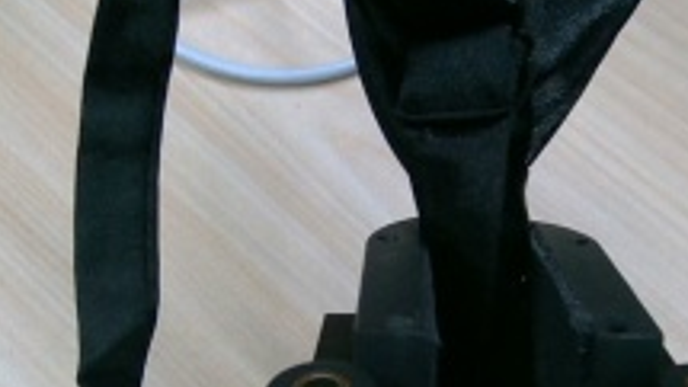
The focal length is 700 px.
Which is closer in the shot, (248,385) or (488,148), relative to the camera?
(488,148)

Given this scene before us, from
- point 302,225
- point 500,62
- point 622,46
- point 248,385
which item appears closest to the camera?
point 500,62

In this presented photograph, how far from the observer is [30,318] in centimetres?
22.2

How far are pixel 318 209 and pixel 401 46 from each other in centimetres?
15.3

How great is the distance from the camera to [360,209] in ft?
0.786

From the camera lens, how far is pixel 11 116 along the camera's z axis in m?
0.250

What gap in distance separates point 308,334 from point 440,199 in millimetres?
141

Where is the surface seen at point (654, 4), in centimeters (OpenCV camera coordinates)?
(12.8, -7.8, 27.8)

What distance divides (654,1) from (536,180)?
0.329 ft

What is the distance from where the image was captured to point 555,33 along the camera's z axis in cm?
8.7

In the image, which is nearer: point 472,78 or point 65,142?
point 472,78

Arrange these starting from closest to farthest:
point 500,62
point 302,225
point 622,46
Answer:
point 500,62 → point 302,225 → point 622,46

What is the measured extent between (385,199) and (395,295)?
6.31 inches

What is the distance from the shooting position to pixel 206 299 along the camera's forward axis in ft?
0.742

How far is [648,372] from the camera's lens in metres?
0.071

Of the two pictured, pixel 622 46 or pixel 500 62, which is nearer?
pixel 500 62

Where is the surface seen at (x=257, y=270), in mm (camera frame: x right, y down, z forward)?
(-28, 25, 230)

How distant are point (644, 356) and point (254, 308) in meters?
0.167

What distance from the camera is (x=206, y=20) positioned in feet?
0.880

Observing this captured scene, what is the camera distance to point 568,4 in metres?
0.086

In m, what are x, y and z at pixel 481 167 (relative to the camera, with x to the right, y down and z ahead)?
(0.018, -0.003, 0.088)

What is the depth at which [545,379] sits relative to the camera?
0.271 ft
